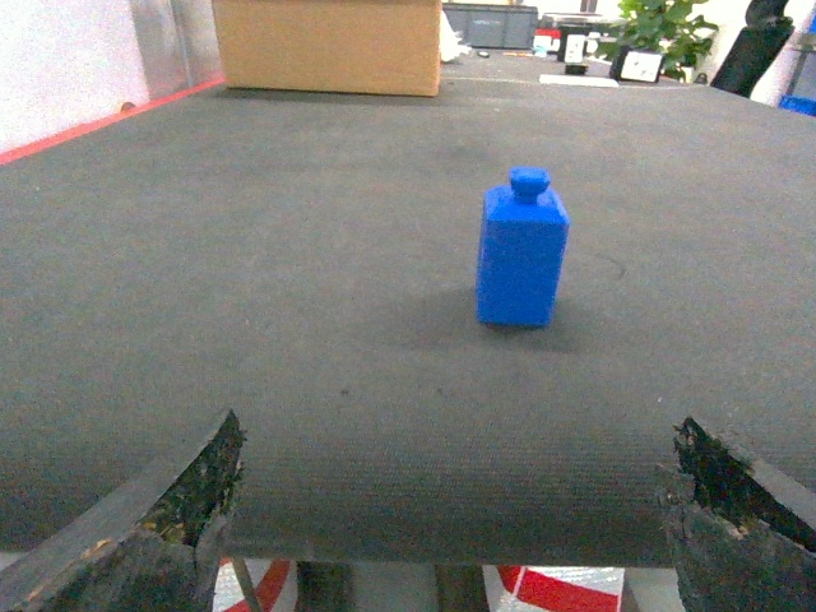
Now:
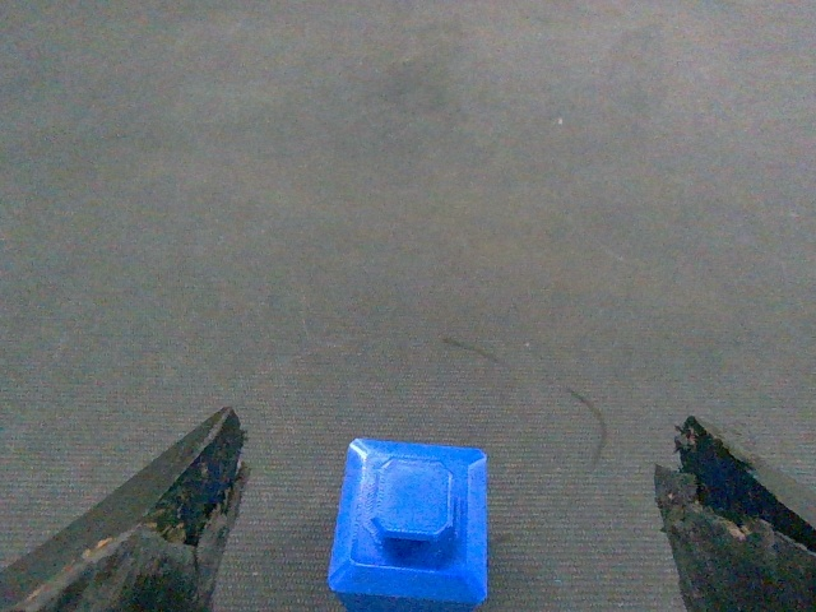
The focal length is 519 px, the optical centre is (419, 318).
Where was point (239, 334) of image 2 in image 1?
[380, 232]
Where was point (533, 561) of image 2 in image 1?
[588, 306]
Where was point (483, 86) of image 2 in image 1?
[513, 155]
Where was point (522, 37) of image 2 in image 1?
[535, 138]
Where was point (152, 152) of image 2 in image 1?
[299, 173]
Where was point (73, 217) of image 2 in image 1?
[257, 193]
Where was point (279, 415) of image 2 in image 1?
[415, 258]
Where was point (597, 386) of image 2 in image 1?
[615, 254]
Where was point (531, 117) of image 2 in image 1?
[548, 167]
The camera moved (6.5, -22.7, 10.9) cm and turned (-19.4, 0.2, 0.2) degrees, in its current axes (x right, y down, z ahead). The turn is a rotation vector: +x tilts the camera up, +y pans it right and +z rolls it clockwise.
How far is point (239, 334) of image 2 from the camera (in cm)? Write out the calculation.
In image 1: (380, 232)
Lens distortion: small
With the camera's turn undone = (380, 232) rotated by (19.4, -0.2, -0.2) degrees = (372, 33)
Parallax in y = 33 − 334 = -301 px
Pixels from centre = 33 − 318 = -285 px
Depth = (focal length × move down − pixels from centre × move ahead) / parallax = (519 × (-22.7) − (-285) × 10.9) / (-301) = (-11781.3 − (-3106.5)) / (-301) = -8674.8 / (-301) = 28.8 cm
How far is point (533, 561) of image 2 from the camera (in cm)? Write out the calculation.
In image 1: (588, 306)
Lens distortion: small
With the camera's turn undone = (588, 306) rotated by (19.4, -0.2, -0.2) degrees = (597, 121)
Parallax in y = 121 − 561 = -440 px
Pixels from centre = 121 − 318 = -197 px
Depth = (focal length × move down − pixels from centre × move ahead) / parallax = (519 × (-22.7) − (-197) × 10.9) / (-440) = (-11781.3 − (-2147.3)) / (-440) = -9634 / (-440) = 21.9 cm
